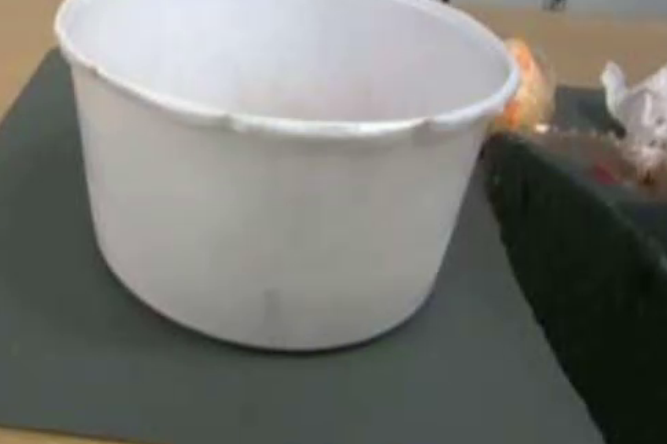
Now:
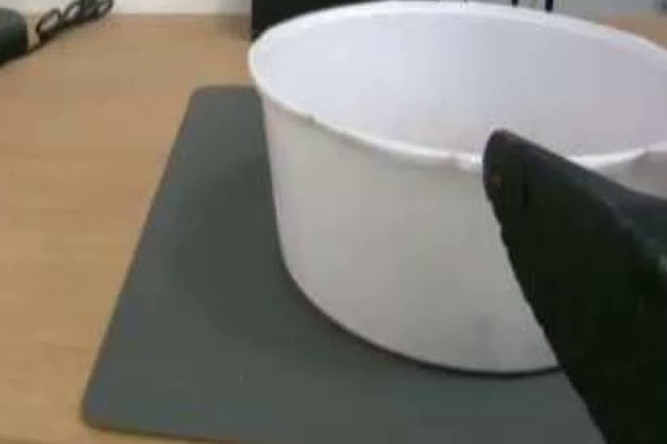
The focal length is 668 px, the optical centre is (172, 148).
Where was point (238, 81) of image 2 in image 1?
hidden
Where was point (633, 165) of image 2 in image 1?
[413, 135]
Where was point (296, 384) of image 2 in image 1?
[82, 359]
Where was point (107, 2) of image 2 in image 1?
out of view
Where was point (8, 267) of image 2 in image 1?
out of view
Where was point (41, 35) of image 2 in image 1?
out of view
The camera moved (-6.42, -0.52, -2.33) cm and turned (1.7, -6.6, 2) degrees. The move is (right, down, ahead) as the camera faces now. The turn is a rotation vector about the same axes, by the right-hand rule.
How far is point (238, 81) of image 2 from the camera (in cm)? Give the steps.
Match in image 1: hidden, so can't triangulate
Estimated depth ≈ 68.2 cm
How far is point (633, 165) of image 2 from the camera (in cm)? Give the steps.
Match in image 1: (413, 135)
Lens distortion: small
Corrected for the turn = (413, 135) rotated by (-1.7, 6.6, -2) degrees = (504, 144)
Disparity in x = 504 - 633 = -129 px
Pixels from centre = 504 - 172 = 332 px
Depth = (focal length × move right - pixels from centre × move ahead) / disparity = (668 × (-6.42) - 332 × (-2.33)) / (-129) = (-4288.56 - (-773.56)) / (-129) = -3515 / (-129) = 27.2 cm
